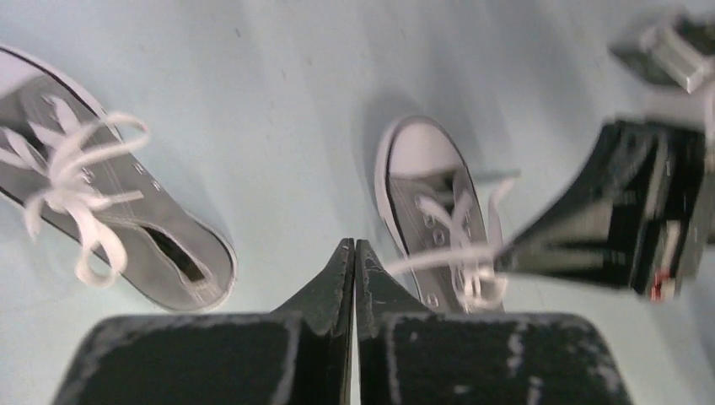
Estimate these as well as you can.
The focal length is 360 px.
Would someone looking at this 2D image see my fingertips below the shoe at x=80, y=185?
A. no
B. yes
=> B. yes
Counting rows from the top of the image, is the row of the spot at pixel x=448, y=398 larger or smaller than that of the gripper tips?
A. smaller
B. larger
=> B. larger
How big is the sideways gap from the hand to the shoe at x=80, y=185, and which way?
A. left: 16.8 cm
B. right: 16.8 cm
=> A. left: 16.8 cm
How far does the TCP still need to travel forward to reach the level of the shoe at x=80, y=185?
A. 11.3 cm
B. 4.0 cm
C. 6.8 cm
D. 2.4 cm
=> C. 6.8 cm
